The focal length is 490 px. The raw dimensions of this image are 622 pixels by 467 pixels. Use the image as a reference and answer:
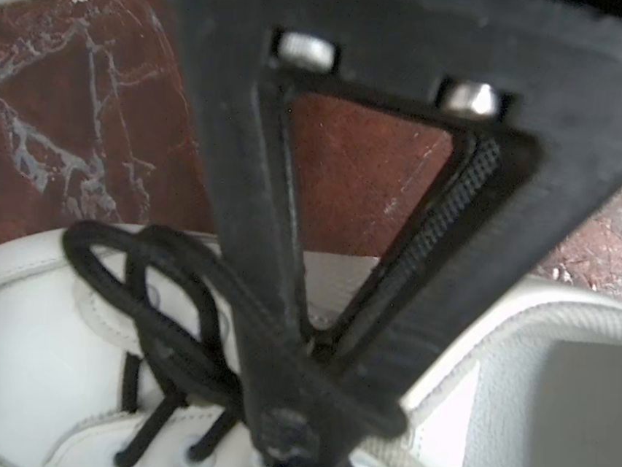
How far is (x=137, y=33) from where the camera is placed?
0.188m

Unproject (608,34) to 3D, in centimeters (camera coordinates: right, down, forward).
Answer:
(3.1, -2.0, 5.1)

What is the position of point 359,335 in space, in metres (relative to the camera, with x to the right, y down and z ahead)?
(0.008, 0.015, 0.081)

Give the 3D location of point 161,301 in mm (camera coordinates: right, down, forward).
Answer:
(-37, 15, 123)

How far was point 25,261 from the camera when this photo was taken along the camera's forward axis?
13.6 cm

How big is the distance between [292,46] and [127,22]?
0.531 feet

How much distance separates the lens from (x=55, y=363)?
5.09 inches

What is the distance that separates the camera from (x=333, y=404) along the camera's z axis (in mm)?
81

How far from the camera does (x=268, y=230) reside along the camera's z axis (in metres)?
0.069

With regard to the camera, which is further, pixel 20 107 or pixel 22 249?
pixel 20 107

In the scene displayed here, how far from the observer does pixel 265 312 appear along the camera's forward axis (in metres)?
0.075

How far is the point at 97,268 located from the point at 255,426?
2.31 inches

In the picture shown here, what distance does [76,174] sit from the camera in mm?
185

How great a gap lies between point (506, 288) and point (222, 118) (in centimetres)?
4.4

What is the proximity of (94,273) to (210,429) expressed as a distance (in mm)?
45

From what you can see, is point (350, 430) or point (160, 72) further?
point (160, 72)

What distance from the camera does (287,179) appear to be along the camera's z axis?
69mm

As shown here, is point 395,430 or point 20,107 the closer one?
point 395,430

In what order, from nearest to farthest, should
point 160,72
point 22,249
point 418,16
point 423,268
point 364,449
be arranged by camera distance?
point 418,16 → point 423,268 → point 364,449 → point 22,249 → point 160,72

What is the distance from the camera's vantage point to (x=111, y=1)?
0.190 m

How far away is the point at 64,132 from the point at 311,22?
0.540ft

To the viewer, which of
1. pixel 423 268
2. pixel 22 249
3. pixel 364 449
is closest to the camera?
pixel 423 268
